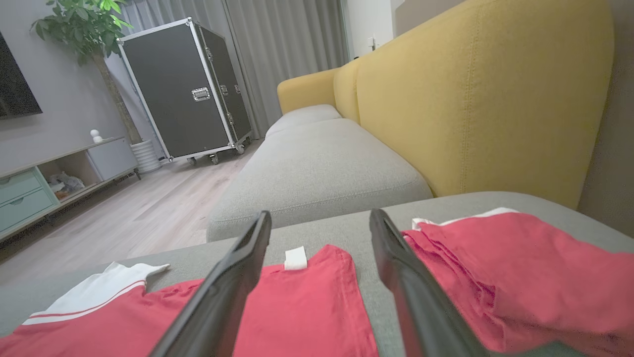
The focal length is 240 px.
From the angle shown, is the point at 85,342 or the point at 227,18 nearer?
the point at 85,342

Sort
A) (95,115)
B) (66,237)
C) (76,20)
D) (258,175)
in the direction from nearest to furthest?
(258,175), (66,237), (76,20), (95,115)

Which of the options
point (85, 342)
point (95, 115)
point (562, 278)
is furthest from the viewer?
point (95, 115)

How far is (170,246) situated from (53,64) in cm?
258.7

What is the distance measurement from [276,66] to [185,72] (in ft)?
4.36

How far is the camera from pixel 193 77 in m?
2.22

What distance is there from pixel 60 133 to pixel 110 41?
40.60 inches

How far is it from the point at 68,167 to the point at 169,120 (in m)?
0.98

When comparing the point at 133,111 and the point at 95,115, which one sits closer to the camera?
the point at 95,115

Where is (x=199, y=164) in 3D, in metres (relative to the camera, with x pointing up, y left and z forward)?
(0.383, 1.337, 2.750)

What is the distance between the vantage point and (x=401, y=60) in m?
0.68

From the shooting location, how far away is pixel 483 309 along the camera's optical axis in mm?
164

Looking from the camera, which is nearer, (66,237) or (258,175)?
(258,175)

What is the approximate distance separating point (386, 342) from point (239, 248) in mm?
158

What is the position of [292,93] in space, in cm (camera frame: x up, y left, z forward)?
(110.0, 26.4, 256.9)

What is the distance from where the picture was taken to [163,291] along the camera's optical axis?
11.22 inches

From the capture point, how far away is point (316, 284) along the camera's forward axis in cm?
24.6

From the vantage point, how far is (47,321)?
0.27 metres

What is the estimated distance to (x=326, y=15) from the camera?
2.99 metres

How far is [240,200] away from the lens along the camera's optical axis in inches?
23.70

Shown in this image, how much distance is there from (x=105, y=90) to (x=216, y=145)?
1.64 meters

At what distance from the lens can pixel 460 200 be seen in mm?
401

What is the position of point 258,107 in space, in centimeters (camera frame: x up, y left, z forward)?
(125.7, 82.4, 338.7)
